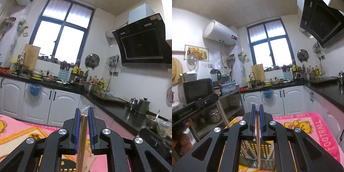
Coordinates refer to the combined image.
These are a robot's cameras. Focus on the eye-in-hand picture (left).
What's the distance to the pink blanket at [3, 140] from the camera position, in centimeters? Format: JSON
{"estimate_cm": 33.6}

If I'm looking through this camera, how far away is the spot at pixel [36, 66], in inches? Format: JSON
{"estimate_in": 68.2}

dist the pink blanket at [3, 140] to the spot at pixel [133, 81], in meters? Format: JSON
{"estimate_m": 1.529}

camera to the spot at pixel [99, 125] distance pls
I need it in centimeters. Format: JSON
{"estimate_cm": 9.1}

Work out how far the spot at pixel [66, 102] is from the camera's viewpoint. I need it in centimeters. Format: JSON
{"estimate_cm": 147.2}

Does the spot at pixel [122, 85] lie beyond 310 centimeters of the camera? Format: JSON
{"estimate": false}

